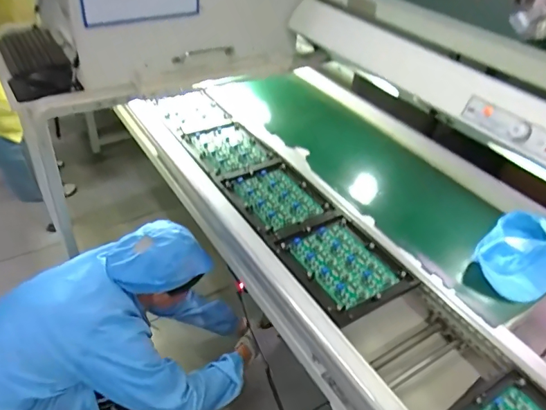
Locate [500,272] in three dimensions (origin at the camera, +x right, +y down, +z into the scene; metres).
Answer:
(0.471, 0.140, 0.931)

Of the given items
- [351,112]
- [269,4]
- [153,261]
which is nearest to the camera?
[153,261]

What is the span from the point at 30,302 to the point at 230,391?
0.534m

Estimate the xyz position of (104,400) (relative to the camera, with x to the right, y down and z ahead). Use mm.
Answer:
(-392, 455, 998)

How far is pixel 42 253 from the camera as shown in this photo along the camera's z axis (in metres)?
1.653

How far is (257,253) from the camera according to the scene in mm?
1018

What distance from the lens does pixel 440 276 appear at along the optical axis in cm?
93.3

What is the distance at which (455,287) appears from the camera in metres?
0.920

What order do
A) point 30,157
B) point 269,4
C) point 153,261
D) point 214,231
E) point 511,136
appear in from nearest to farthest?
point 511,136 < point 153,261 < point 214,231 < point 269,4 < point 30,157

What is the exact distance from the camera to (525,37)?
912mm

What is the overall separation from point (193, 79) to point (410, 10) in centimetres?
59.8

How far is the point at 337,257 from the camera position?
0.953 meters

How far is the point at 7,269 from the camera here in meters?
1.591

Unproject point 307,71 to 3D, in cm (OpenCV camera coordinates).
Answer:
(10.2, -39.8, 131.1)

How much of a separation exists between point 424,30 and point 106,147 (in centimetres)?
149.5

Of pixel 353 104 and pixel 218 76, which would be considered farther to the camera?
pixel 353 104

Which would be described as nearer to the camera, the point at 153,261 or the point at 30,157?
the point at 153,261

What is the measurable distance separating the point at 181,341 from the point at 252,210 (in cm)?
67.1

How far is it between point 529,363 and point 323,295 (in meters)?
0.376

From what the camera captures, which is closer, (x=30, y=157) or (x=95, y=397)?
(x=95, y=397)

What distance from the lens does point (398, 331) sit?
3.077ft

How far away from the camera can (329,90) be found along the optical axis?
4.459ft

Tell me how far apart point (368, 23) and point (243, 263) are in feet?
2.328
